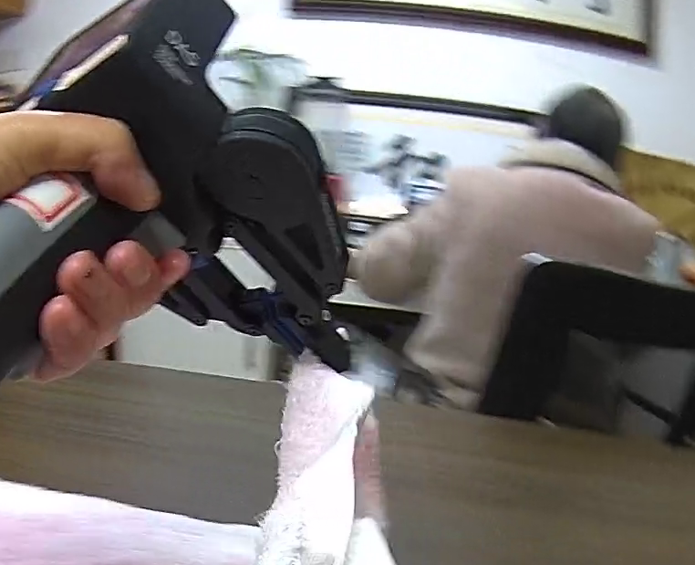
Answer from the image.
Which is nearer in depth, the spot at (305, 332) or the spot at (512, 120)? Answer in a sentence.
Of the spot at (512, 120) and the spot at (305, 332), the one nearer the lens is the spot at (305, 332).
Which is nearer in depth, the spot at (459, 493) or the spot at (426, 187)? Answer in a sentence.
Of the spot at (426, 187) and the spot at (459, 493), the one nearer the lens is the spot at (459, 493).
Which is nearer in depth, the spot at (619, 83) or the spot at (451, 424)? Answer in a sentence.
Of the spot at (451, 424) and the spot at (619, 83), the one nearer the lens is the spot at (451, 424).
Estimate the distance from the camera to the spot at (75, 518). Answer in a sentence.
Judging by eye, the spot at (75, 518) is 14.2 inches from the camera.
Please determine how far apart the spot at (426, 187) and the spot at (459, 493) are. Reply in plain English.
Straight-line distance, the spot at (426, 187) to the spot at (459, 493): 67.3 inches.
What is the distance between the spot at (512, 120) and the spot at (305, 332), measured point to point? Answer in a sentence.
Measured in 3D, the distance from the spot at (512, 120) to the spot at (305, 332) is 75.6 inches.
